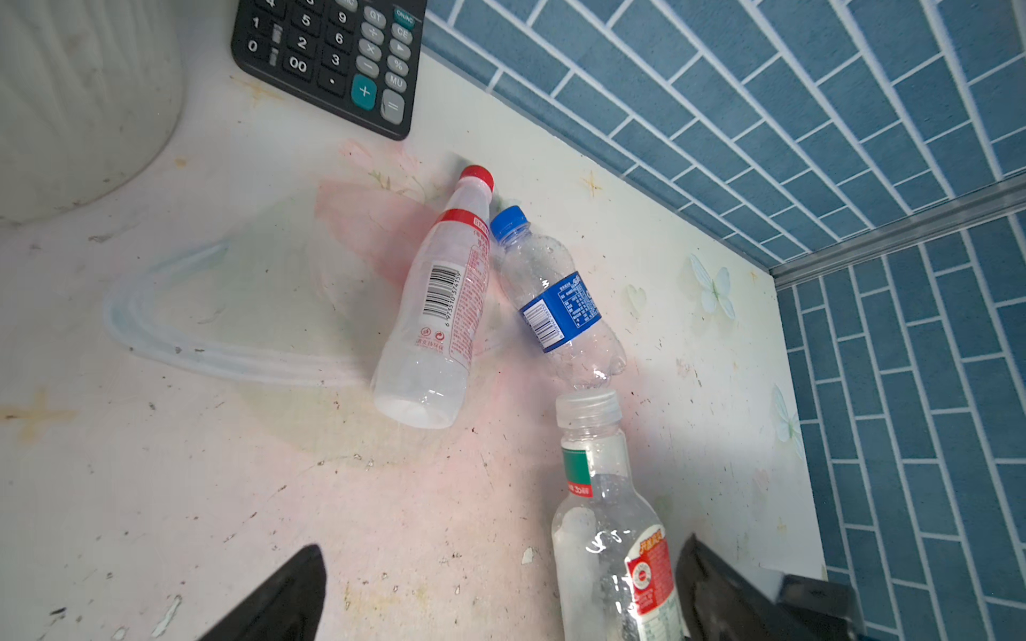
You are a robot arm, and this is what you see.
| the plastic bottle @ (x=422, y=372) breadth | 58 millimetres |
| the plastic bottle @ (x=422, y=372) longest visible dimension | 202 millimetres |
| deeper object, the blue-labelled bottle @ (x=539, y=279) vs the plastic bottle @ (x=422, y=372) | The blue-labelled bottle |
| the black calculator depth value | 266 millimetres |
